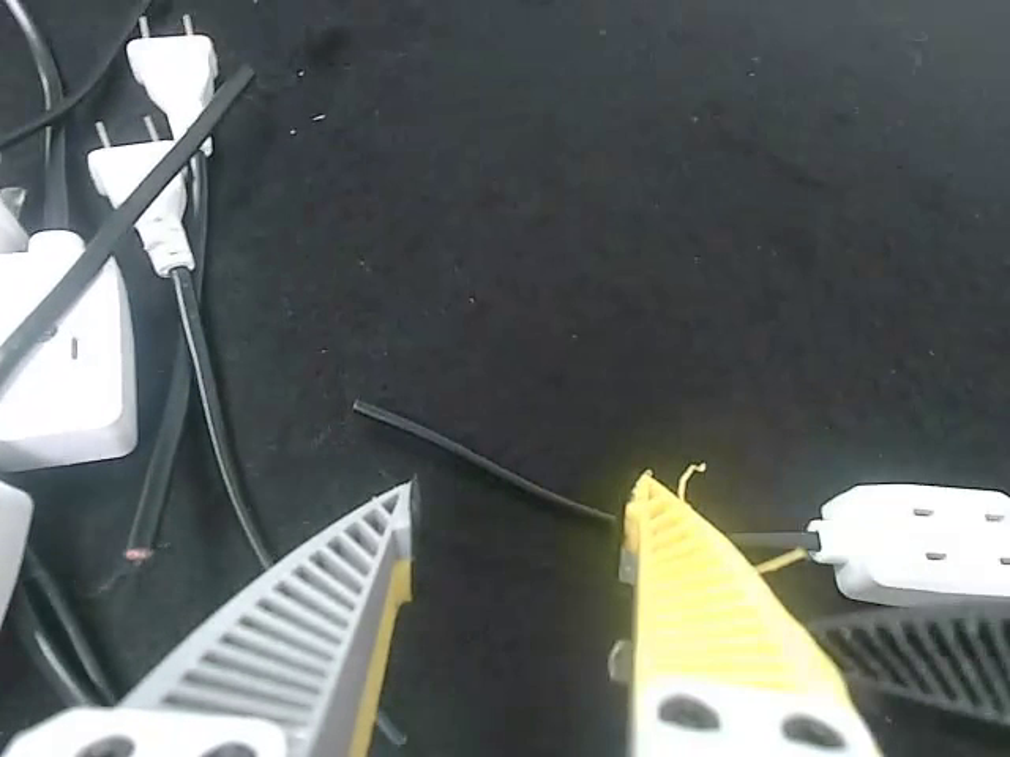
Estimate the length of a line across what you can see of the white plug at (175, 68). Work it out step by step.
Actual size ≈ 2.5 cm
Opposite edges: (145, 88), (212, 45)
Size in pixels = √((212 − 145)² + (88 − 45)²) = 80 px
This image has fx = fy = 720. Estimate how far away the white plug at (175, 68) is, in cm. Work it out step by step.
Distance = focal length × actual size ÷ size in pixels = 720 × 2.5 ÷ 80 = 22.5 cm
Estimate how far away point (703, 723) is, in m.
0.08
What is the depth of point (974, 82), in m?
0.34
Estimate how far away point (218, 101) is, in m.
0.21
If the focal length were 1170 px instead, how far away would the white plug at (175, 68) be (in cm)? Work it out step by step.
Distance = focal length × actual size ÷ size in pixels = 1170 × 2.5 ÷ 80 = 36.6 cm
